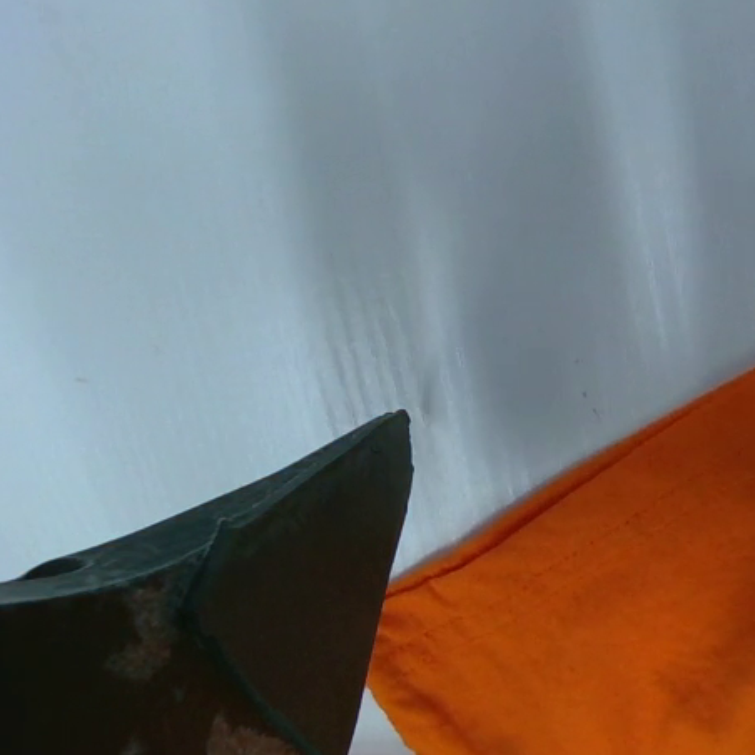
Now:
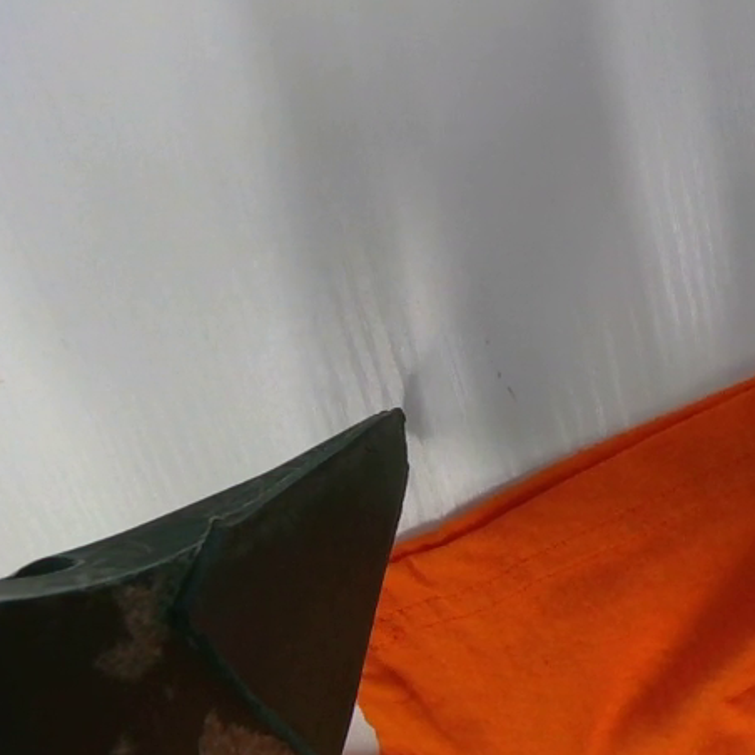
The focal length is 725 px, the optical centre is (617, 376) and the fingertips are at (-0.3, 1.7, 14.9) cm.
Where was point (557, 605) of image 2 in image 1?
[575, 615]
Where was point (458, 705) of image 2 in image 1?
[491, 724]
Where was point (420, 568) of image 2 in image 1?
[441, 591]
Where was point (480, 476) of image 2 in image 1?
[491, 490]
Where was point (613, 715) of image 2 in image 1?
[648, 720]
